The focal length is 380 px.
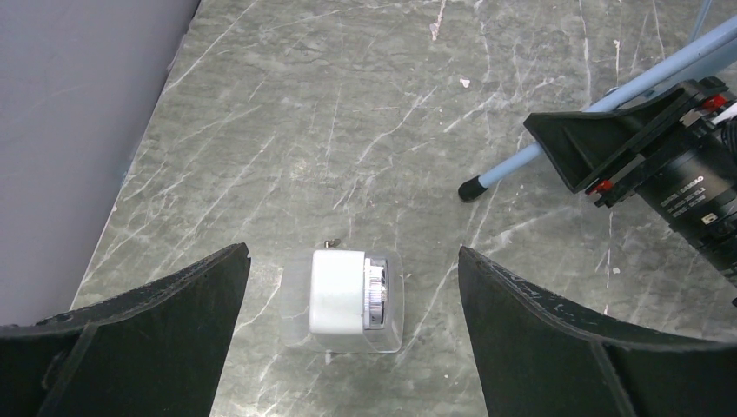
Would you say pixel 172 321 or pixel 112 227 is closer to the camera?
pixel 172 321

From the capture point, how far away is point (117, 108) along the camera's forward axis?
1.220ft

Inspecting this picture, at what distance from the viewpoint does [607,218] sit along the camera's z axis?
1.310ft

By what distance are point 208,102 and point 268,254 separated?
18.2cm

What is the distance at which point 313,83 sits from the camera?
42.0 centimetres

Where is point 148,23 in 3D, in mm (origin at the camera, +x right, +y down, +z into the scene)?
(-232, -198, 393)

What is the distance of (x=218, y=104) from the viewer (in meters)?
0.406

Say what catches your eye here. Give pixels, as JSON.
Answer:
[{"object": "metronome", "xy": [348, 291]}]

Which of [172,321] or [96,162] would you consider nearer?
[172,321]

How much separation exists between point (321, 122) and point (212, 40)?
0.163m

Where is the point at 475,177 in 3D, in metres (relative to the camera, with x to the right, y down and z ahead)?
(0.108, -0.033, 0.375)

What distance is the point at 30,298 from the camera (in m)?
0.325

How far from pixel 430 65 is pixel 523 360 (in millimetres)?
405

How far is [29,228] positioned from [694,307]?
630 mm

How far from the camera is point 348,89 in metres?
0.420

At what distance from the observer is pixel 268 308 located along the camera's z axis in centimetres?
35.5

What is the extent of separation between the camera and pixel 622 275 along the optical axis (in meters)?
0.384
